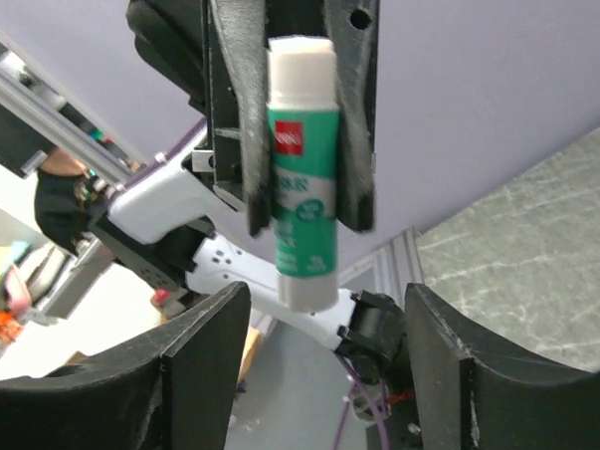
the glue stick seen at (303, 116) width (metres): 0.016
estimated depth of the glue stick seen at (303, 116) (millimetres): 112
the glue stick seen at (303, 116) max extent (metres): 0.076
